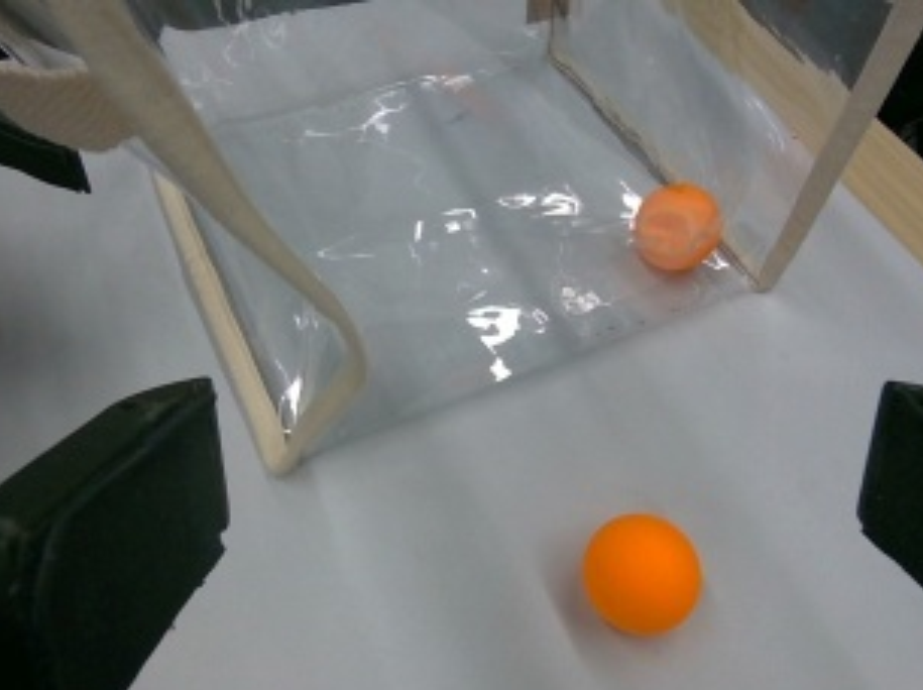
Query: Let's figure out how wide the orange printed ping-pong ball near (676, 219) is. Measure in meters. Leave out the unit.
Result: 0.040
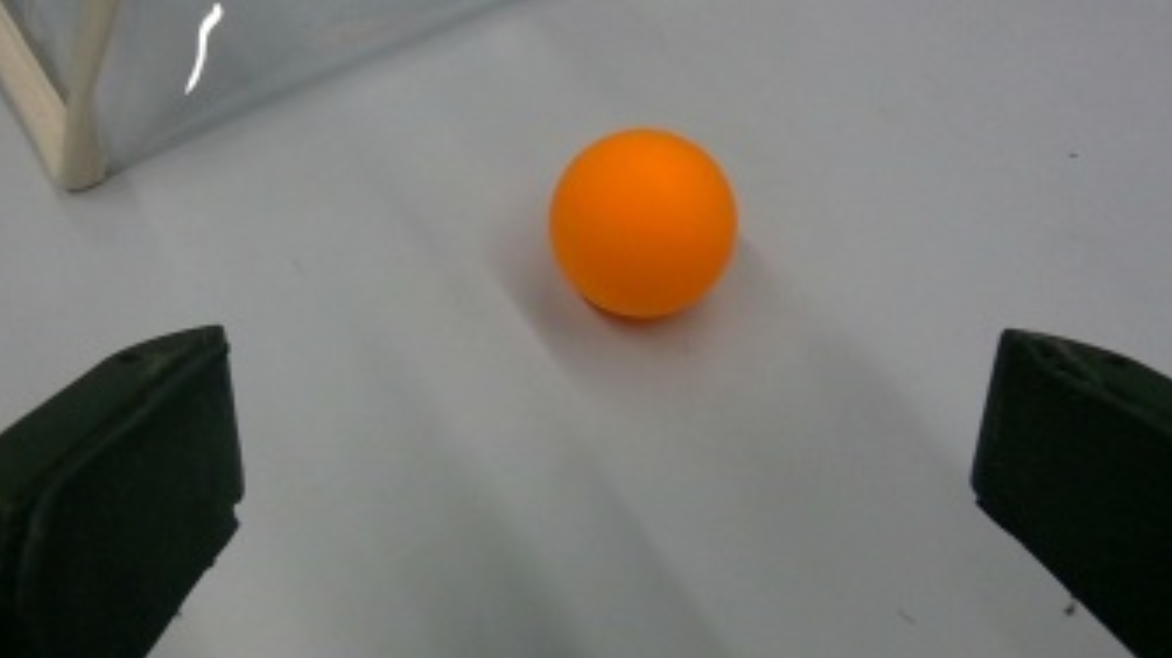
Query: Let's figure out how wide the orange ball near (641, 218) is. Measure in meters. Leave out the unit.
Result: 0.038
